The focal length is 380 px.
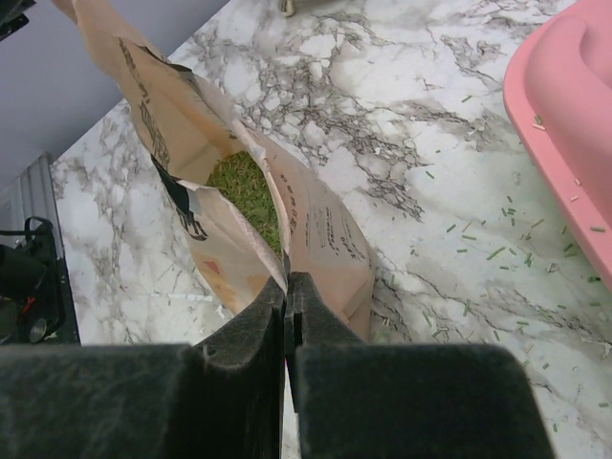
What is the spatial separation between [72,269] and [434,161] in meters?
0.481

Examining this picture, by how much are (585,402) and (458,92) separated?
0.903 feet

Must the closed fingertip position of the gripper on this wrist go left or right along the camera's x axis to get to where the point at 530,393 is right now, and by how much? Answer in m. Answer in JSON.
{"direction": "right", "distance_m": 0.026}

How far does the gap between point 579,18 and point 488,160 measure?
115 millimetres

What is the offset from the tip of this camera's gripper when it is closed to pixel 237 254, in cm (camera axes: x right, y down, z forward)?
(-2.9, -0.6, 4.2)

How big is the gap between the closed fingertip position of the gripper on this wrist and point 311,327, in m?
0.060

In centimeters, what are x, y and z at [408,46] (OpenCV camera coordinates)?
(11.2, -20.6, 41.6)

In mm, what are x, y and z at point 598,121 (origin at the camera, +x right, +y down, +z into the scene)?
(145, -55, 186)

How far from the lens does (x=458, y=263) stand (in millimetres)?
294

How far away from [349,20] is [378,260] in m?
0.334

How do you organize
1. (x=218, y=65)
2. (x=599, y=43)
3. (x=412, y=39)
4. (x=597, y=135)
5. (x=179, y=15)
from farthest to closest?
(x=179, y=15) > (x=218, y=65) > (x=412, y=39) > (x=599, y=43) > (x=597, y=135)

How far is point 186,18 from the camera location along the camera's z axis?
2.153 feet

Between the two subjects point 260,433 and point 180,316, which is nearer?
point 260,433

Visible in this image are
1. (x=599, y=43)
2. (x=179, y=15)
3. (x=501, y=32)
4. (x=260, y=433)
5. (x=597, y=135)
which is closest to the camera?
(x=260, y=433)

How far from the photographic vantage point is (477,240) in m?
0.295

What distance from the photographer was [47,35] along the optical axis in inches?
23.04

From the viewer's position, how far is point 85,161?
24.32 inches

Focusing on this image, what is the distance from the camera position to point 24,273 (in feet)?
1.596

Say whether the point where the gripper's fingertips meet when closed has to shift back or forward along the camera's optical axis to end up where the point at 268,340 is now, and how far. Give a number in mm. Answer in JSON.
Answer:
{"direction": "back", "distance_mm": 65}

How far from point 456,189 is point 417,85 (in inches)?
5.25

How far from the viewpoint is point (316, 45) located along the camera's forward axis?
0.487m

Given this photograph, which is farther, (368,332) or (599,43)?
(368,332)

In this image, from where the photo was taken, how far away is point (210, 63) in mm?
577

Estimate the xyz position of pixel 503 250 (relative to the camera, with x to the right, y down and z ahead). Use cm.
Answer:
(14.9, 1.4, 28.4)

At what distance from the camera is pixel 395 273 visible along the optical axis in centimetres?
31.3

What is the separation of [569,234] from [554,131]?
9.3 centimetres

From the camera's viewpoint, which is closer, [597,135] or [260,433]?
[260,433]
